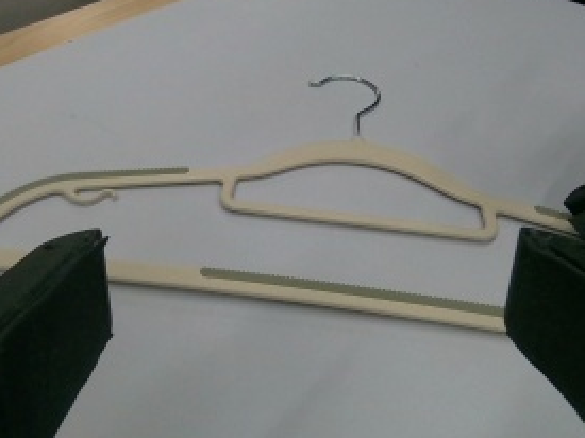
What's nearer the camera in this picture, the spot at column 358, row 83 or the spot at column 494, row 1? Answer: spot at column 358, row 83
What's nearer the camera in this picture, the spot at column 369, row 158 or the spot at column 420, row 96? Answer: spot at column 369, row 158
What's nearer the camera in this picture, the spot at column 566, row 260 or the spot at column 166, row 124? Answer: spot at column 566, row 260
